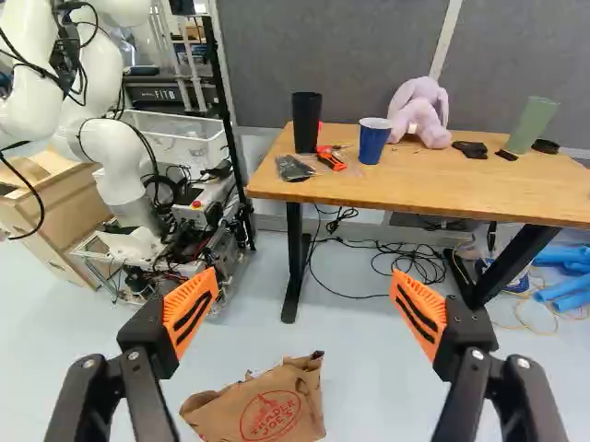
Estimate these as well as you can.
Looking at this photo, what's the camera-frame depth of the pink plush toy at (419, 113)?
The camera is 72.2 centimeters from the pink plush toy at (419, 113).
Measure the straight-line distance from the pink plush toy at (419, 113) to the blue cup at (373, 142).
Best guess: 25.7 centimeters.
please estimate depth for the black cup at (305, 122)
Around 67.7 centimeters.
